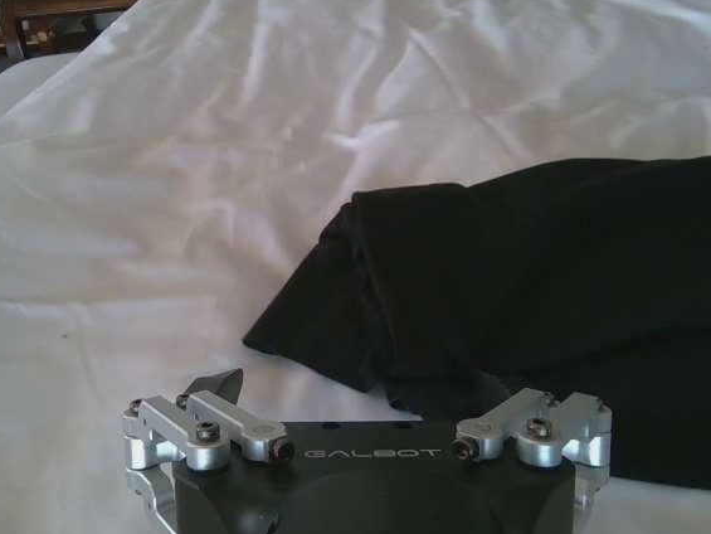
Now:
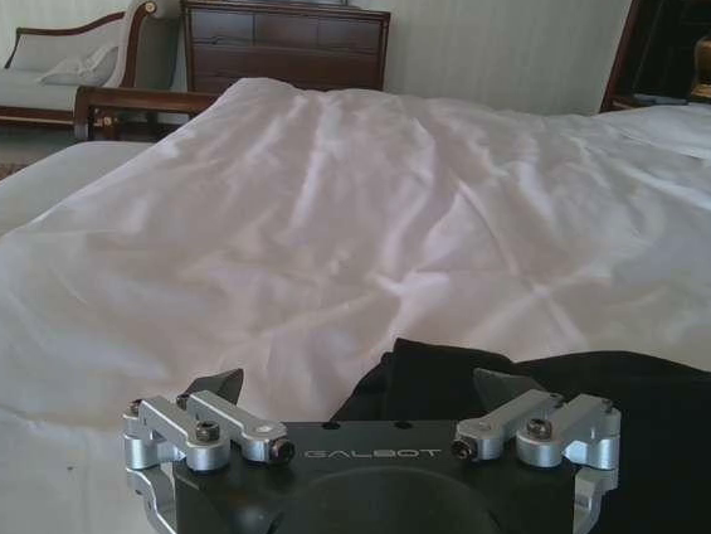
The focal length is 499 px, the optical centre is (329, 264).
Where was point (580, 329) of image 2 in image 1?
[527, 148]
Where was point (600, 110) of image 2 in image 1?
out of view
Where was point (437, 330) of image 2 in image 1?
[390, 172]
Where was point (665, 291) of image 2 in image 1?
[614, 102]
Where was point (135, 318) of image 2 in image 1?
[98, 207]
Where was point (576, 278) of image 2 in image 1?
[527, 104]
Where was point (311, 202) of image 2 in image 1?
[259, 75]
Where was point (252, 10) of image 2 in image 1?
out of view
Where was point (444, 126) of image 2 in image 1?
out of view
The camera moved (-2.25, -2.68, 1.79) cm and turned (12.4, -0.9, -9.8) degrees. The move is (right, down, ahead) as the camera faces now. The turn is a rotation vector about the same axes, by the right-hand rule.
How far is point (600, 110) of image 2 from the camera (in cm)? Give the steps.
Same point in image 1: out of view, so can't triangulate
Estimated depth ≈ 334.4 cm
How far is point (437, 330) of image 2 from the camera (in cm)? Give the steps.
Same point in image 1: (390, 172)
Lens distortion: small
With the camera's turn undone = (390, 172) rotated by (-12.4, 0.9, 9.8) degrees = (403, 293)
Shift in y = 293 - 330 = -37 px
Pixels from centre = 293 - 264 = 29 px
Depth = (focal length * move down - pixels from centre * move ahead) / shift = (499 * (-2.68) - 29 * 1.79) / (-37) = (-1337.32 - 51.91) / (-37) = -1389.23 / (-37) = 37.5 cm
